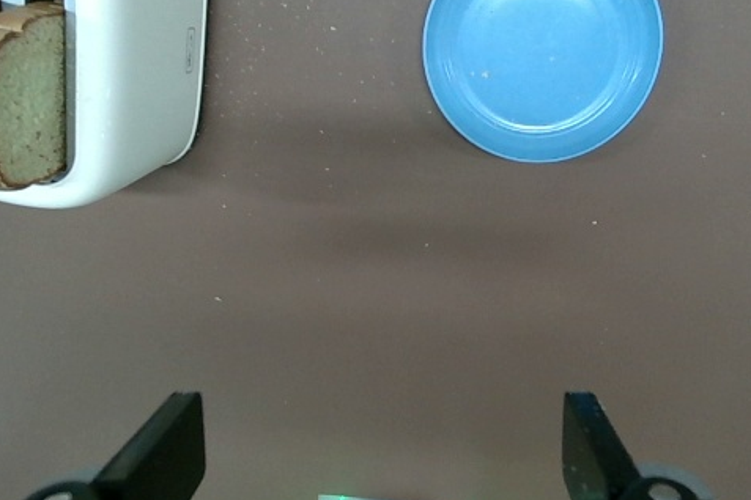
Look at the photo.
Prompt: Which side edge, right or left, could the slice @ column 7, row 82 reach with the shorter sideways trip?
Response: Left.

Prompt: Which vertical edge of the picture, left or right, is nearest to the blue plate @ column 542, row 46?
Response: Right.

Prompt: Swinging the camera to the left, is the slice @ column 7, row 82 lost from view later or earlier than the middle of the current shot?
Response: Later.

